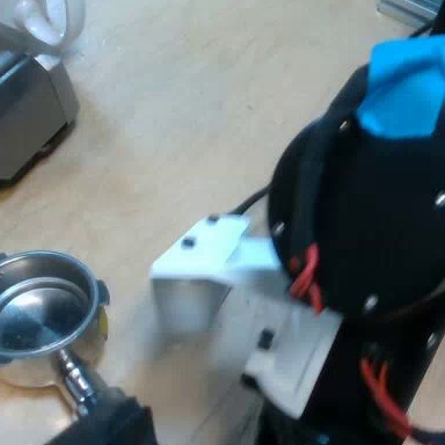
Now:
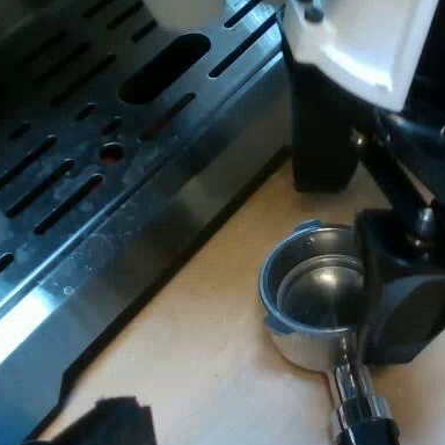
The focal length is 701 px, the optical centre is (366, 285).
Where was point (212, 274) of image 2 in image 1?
out of view
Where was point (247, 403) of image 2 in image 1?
out of view
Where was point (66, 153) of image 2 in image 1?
out of view
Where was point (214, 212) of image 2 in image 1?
out of view
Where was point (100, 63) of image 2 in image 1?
out of view
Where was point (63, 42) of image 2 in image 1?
out of view
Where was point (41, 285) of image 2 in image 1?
out of view
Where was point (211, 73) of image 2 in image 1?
out of view
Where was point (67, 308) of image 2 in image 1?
out of view
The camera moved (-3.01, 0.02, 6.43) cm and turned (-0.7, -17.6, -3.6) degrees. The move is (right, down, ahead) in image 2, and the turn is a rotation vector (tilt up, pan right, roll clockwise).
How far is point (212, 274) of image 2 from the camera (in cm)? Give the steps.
In image 1: out of view, so can't triangulate
Depth ≈ 34.0 cm
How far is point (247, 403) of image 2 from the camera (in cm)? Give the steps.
In image 1: out of view, so can't triangulate
Depth ≈ 30.4 cm
